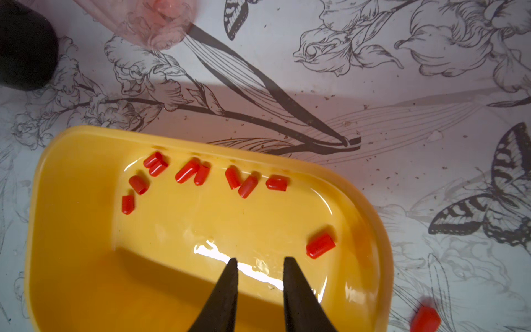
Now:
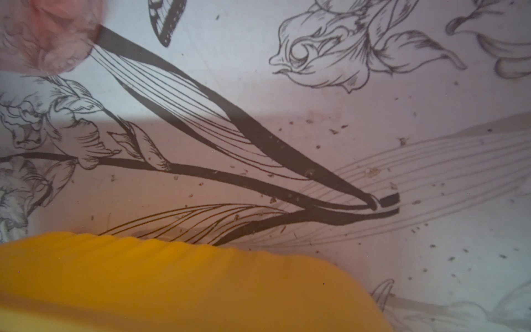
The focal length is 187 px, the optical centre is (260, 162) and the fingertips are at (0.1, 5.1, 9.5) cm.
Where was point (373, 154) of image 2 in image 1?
[348, 113]
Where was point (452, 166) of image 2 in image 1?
[392, 123]
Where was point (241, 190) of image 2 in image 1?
[267, 130]
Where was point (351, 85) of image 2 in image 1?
[339, 72]
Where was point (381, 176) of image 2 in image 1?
[351, 126]
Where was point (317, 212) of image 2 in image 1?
[311, 145]
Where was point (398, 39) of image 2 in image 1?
[368, 48]
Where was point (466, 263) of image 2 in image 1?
[396, 181]
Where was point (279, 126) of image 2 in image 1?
[294, 93]
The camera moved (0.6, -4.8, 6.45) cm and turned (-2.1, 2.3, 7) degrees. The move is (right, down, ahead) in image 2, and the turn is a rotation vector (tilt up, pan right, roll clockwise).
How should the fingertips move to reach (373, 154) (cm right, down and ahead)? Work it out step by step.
Same point in image 1: (348, 113)
Lens distortion: small
Corrected for the turn = (348, 113) rotated by (2.1, -2.3, -7) degrees = (333, 97)
Disparity in y = 97 − 154 = -57 px
Pixels from centre = 97 − 162 = -65 px
Depth = (focal length × move down − pixels from centre × move ahead) / disparity = (187 × (-4.8) − (-65) × 6.45) / (-57) = (-897.6 − (-419.25)) / (-57) = -478.35 / (-57) = 8.4 cm
Right of the camera = (x − centre x) × depth / focal length = (373 − 260) × 8.4 / 187 = 5.1 cm
Down from the camera = (y − centre y) × depth / focal length = (154 − 162) × 8.4 / 187 = -0.4 cm
From the fingertips = (right, down, depth) − fingertips = (5.1, -0.4, 8.4) − (0.1, 5.1, 9.5) = (5.0, -5.5, -1.1) cm
Would closing now pinch that exact spot? no
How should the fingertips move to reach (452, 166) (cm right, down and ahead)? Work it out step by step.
Same point in image 1: (392, 123)
Lens distortion: small
Corrected for the turn = (392, 123) rotated by (2.1, -2.3, -7) degrees = (376, 102)
Disparity in x = 376 − 452 = -76 px
Pixels from centre = 376 − 260 = 116 px
Depth = (focal length × move right − pixels from centre × move ahead) / disparity = (187 × 0.6 − 116 × 6.45) / (-76) = (112.2 − 748.2) / (-76) = -636 / (-76) = 8.4 cm
Right of the camera = (x − centre x) × depth / focal length = (452 − 260) × 8.4 / 187 = 8.6 cm
Down from the camera = (y − centre y) × depth / focal length = (166 − 162) × 8.4 / 187 = 0.2 cm
From the fingertips = (right, down, depth) − fingertips = (8.6, 0.2, 8.4) − (0.1, 5.1, 9.5) = (8.5, -4.9, -1.1) cm
Would closing now pinch that exact spot? no
